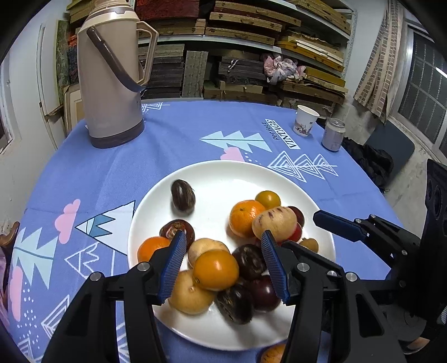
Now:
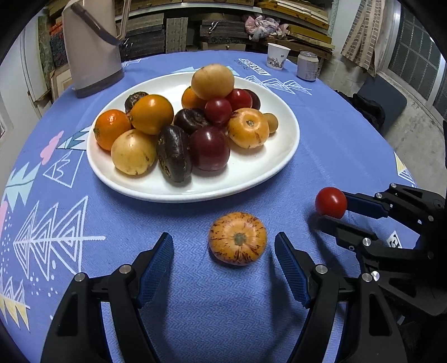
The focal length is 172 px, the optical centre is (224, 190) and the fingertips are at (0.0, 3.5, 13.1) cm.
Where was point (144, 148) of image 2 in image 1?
[206, 299]
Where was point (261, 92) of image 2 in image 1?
[301, 200]
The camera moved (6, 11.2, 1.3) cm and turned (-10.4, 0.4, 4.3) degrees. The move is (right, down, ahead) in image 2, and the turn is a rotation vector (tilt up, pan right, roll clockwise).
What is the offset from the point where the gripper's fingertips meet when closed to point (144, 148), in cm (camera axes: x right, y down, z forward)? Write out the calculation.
Same point in image 1: (206, 299)
Lens distortion: too large to triangulate
Depth by eye ~ 13.7 cm
Right of the camera ~ -7.0 cm
Down from the camera ~ -3.7 cm
From the fingertips = (right, down, depth) - fingertips = (-7.0, -3.7, 13.7) - (0.0, 3.5, 13.1) = (-7.0, -7.2, 0.6) cm
Would closing now pinch that exact spot? no
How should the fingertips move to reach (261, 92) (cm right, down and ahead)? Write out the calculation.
Same point in image 1: (301, 200)
Lens distortion: too large to triangulate
Depth by eye ~ 23.2 cm
Right of the camera ~ 5.8 cm
Down from the camera ~ -15.1 cm
From the fingertips = (right, down, depth) - fingertips = (5.8, -15.1, 23.2) - (0.0, 3.5, 13.1) = (5.8, -18.6, 10.1) cm
Would closing now pinch that exact spot? no
